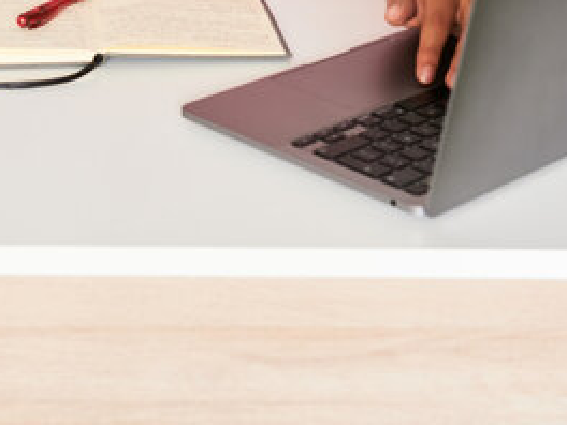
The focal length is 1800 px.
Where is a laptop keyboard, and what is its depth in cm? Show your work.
Pixel: (387, 140)
Edge pixels: (295, 147), (441, 129)
Size in the image = √((441 − 295)² + (147 − 129)²) = 147 px
True size ≈ 9.1 cm
Depth = focal length × true size ÷ size in the image = 1800 × 9.1 ÷ 147 = 111.4 cm
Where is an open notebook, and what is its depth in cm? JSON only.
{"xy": [84, 26], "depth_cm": 128.7}
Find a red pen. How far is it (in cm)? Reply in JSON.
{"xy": [61, 3], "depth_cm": 130.9}
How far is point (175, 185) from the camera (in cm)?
107.4
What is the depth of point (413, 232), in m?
1.030
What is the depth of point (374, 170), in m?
1.074
